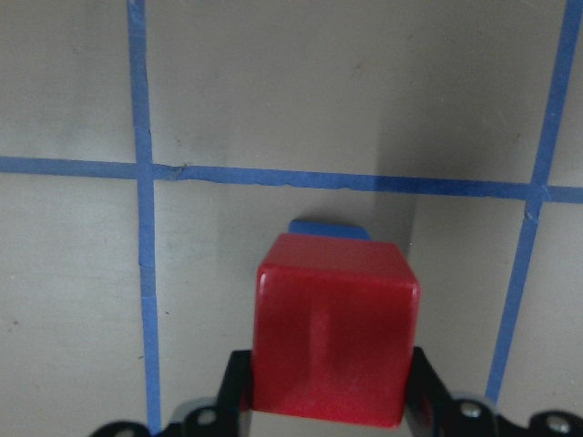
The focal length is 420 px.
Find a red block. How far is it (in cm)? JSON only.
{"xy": [337, 305], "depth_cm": 12.6}
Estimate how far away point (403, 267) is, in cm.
13.9
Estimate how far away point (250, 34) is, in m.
0.236
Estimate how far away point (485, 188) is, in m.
0.257
